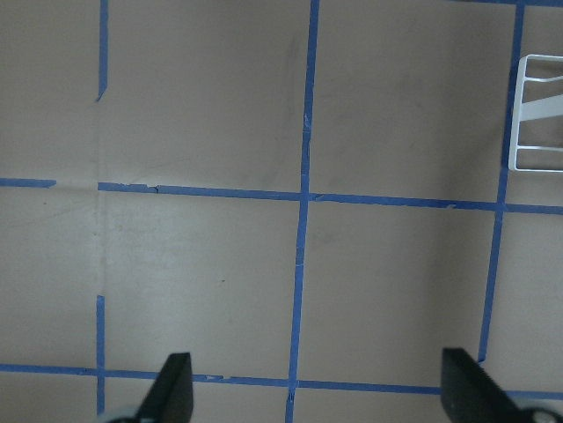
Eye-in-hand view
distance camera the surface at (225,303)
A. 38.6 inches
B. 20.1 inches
B. 20.1 inches

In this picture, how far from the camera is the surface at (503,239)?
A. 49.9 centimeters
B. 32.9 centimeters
A. 49.9 centimeters

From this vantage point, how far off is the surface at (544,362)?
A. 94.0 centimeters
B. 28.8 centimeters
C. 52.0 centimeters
C. 52.0 centimeters

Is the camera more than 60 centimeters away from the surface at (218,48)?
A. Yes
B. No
B. No

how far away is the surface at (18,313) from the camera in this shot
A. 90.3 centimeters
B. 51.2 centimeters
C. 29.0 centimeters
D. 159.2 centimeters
B. 51.2 centimeters

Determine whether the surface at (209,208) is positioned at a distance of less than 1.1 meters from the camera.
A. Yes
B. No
A. Yes

